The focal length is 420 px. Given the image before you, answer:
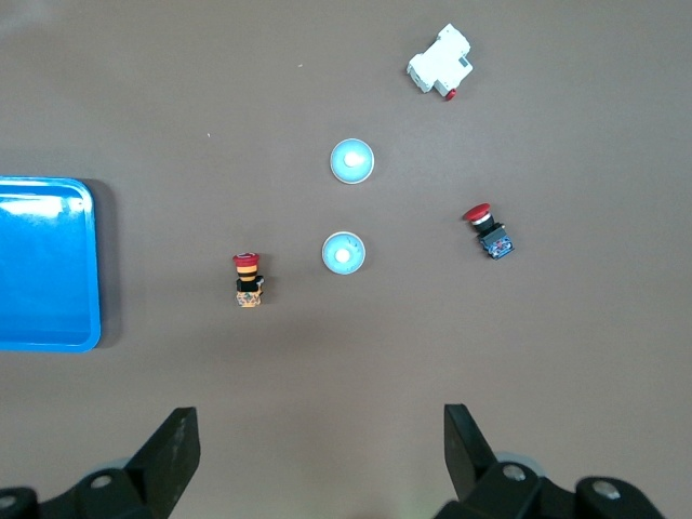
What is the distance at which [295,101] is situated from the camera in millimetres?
606

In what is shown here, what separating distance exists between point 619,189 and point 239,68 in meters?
0.582

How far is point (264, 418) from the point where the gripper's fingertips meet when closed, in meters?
0.567

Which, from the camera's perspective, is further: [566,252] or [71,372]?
[71,372]

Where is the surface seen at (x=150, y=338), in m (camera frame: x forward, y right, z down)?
(0.665, -0.316, 0.124)

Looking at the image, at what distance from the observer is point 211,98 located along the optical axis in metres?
0.607

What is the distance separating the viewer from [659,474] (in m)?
0.675

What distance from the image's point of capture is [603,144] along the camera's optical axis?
1.975ft

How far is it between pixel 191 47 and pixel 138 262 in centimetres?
32.9

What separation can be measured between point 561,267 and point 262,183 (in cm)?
46.9

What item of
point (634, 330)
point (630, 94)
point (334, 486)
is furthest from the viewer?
point (334, 486)

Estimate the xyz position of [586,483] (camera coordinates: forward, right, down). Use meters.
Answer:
(0.099, 0.057, 0.053)

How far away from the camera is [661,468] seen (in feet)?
2.210

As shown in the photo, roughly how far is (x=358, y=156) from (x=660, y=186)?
44.5 cm

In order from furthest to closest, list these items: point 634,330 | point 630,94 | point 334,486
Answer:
point 334,486 → point 634,330 → point 630,94

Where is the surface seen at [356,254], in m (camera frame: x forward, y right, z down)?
(0.610, 0.011, -0.010)

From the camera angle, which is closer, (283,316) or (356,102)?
(356,102)

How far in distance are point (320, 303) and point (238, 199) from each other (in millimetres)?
201

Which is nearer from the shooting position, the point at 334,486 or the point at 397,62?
the point at 397,62

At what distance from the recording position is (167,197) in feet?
2.067

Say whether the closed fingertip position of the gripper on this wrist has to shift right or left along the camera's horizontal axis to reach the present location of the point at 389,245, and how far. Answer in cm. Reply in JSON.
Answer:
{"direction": "right", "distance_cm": 7.3}

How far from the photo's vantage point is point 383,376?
2.178ft

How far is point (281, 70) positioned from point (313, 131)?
9.6 cm

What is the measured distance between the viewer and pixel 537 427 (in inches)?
26.37

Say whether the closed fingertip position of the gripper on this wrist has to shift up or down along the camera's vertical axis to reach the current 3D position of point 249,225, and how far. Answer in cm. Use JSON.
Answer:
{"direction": "up", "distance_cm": 11.4}

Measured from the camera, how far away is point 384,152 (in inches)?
24.14

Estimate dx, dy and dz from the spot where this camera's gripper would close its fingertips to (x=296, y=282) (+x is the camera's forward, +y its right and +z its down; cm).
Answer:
(48.1, -6.9, -2.7)
